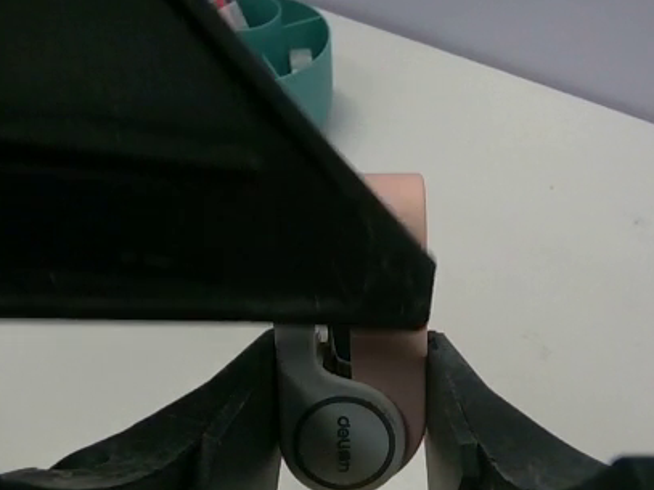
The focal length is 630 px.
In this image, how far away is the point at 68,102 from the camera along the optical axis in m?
0.097

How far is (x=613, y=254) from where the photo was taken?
52.1cm

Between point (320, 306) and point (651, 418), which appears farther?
point (651, 418)

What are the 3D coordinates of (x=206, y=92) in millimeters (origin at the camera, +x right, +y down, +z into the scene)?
(-18, -23, 100)

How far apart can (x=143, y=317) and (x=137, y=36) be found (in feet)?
0.138

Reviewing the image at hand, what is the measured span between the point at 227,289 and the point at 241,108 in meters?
0.029

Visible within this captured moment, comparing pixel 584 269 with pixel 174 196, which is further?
pixel 584 269

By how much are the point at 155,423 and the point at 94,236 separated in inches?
1.16

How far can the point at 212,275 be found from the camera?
102 mm

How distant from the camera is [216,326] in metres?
0.500

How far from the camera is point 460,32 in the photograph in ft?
2.336

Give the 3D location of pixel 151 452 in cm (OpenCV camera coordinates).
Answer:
(-2.2, 2.6, 8.0)

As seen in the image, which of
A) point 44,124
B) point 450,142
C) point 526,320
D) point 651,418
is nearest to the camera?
point 44,124

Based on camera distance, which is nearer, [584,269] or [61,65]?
[61,65]

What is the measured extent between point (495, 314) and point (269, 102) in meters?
0.421

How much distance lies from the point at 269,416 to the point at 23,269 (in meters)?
0.052

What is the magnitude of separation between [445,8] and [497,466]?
70.4 cm

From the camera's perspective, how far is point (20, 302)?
92 mm

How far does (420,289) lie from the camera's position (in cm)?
10.9

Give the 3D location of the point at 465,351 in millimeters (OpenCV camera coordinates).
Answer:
(105, 80, 469)

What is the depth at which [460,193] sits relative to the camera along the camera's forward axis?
578 mm

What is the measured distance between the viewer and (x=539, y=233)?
54.1cm

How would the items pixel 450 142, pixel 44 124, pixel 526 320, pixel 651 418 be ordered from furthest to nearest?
1. pixel 450 142
2. pixel 526 320
3. pixel 651 418
4. pixel 44 124
